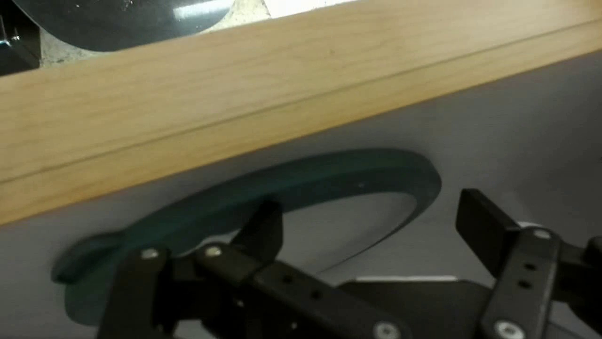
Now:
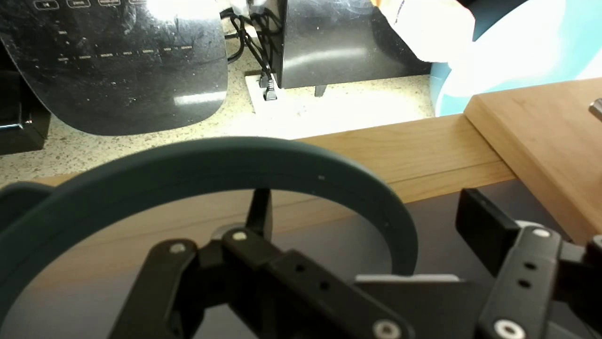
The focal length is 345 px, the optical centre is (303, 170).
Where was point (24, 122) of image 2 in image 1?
[10, 38]
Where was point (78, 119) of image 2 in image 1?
[71, 32]
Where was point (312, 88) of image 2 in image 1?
out of view
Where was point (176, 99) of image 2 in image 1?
[178, 1]
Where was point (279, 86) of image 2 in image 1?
out of view
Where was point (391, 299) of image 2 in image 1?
on the gripper
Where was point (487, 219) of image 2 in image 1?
on the gripper
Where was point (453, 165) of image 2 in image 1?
[576, 20]
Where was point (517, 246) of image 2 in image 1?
on the gripper
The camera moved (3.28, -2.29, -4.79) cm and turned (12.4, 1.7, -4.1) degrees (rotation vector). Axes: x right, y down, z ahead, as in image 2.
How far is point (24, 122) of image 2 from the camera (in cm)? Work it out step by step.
Match in image 1: (10, 38)
Lens distortion: small
With the camera's turn undone = (10, 38) rotated by (-12.4, -1.7, 4.1) degrees = (18, 96)
Parallax in y = 96 - 122 = -26 px
Pixels from centre = 96 - 170 = -74 px
Depth = (focal length * move down - pixels from centre * move ahead) / parallax = (345 * (-2.29) - (-74) * (-4.79)) / (-26) = (-790.05 - 354.46) / (-26) = -1144.51 / (-26) = 44.0 cm
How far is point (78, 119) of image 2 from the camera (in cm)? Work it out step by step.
Match in image 1: (71, 32)
Lens distortion: small
With the camera's turn undone = (71, 32) rotated by (-12.4, -1.7, 4.1) degrees = (79, 96)
Parallax in y = 96 - 119 = -23 px
Pixels from centre = 96 - 170 = -74 px
Depth = (focal length * move down - pixels from centre * move ahead) / parallax = (345 * (-2.29) - (-74) * (-4.79)) / (-23) = (-790.05 - 354.46) / (-23) = -1144.51 / (-23) = 49.8 cm
